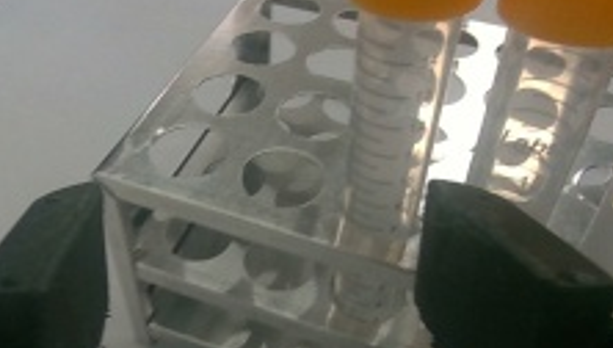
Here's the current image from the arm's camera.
Query: Is the surface at column 595, row 319 in excess of 40 millimetres from the lens? Format: JSON
Result: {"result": true}
Query: please estimate depth for the surface at column 117, row 186
I need it in mm. Format: JSON
Result: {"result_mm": 134}
Query: Range to the surface at column 548, row 133 (mm)? Format: JSON
Result: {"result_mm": 108}
Query: Farther one, the surface at column 498, row 156 or the surface at column 473, row 120? Format: JSON
Result: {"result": "surface at column 473, row 120"}
Query: Could you estimate how far the surface at column 561, row 255 is from the camera (mm)? Format: JSON
Result: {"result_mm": 82}
Query: What's the camera's distance to the surface at column 252, row 142 (mm)? Format: JSON
Result: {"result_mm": 143}
